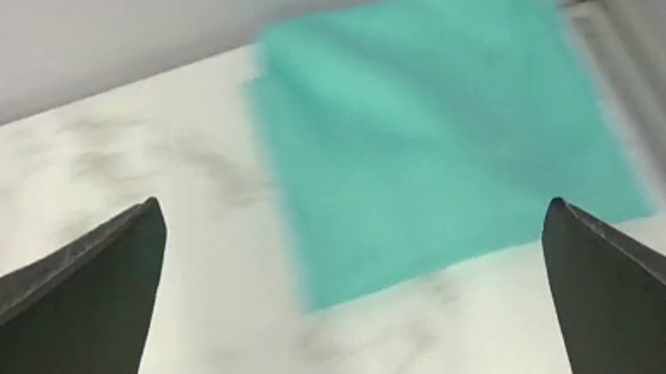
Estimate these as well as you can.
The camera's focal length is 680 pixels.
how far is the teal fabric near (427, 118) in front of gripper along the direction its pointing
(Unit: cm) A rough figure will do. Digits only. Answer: 23
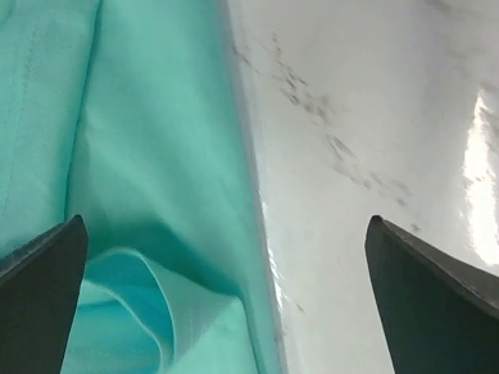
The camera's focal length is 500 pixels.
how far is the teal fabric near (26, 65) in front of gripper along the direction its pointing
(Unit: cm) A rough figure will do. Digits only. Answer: 9
